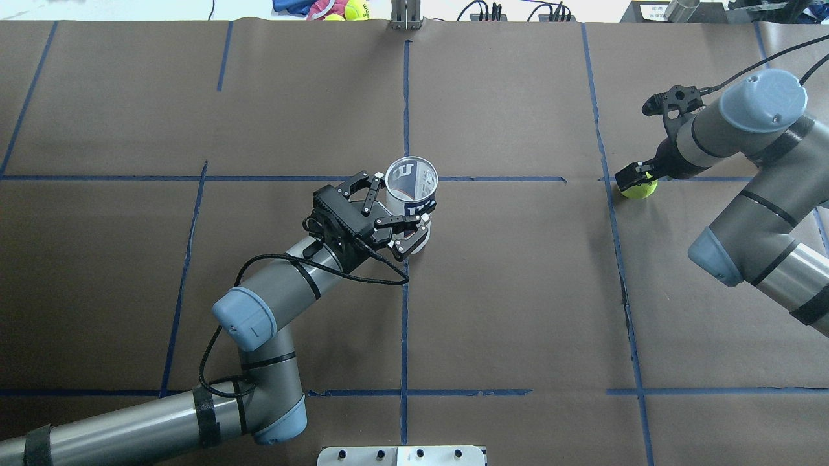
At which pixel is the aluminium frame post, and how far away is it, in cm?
(405, 14), 99.2 cm
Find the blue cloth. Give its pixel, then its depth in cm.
(302, 7), 117.4 cm
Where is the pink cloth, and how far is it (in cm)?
(317, 8), 116.8 cm
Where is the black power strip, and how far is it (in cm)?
(476, 11), 114.8 cm
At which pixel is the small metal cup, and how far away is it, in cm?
(676, 8), 107.8 cm
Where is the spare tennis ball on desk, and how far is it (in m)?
(355, 10), 1.111 m
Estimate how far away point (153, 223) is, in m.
0.858
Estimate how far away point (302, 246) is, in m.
0.576
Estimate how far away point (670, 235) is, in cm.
85.7
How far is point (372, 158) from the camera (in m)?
0.914
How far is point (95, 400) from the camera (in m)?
0.742
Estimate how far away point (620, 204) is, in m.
0.884
